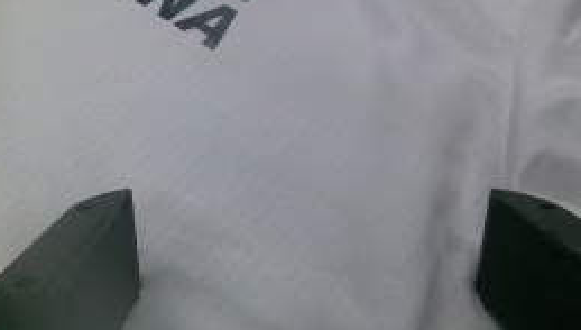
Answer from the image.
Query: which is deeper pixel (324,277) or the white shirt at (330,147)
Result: white shirt at (330,147)
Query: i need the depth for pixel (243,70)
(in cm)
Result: 14.2
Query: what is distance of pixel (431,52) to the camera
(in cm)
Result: 15.1
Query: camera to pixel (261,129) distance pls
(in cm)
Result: 12.8
